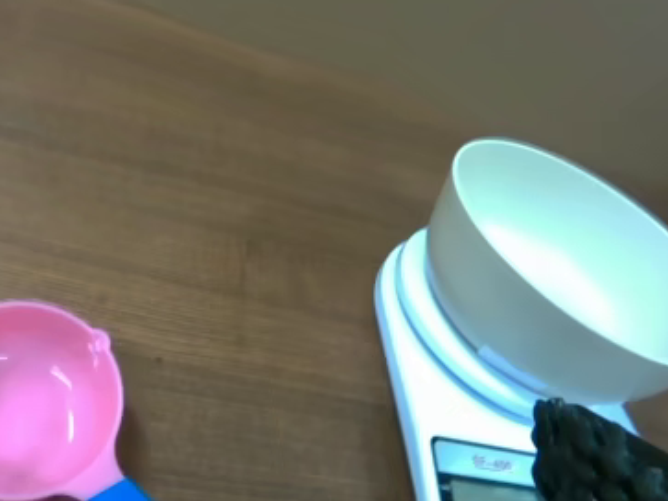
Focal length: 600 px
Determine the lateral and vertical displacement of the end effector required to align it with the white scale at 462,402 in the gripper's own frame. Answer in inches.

right: 4.0, down: 5.9

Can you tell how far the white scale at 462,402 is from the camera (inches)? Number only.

12.2

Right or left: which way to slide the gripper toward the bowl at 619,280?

right

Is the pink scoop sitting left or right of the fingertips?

left

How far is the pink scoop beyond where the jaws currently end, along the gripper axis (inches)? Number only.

4.8

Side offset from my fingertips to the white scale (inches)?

right: 4.0

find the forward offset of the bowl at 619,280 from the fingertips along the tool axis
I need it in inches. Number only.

9.7

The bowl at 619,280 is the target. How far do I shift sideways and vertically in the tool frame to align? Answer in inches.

right: 8.6, down: 4.9

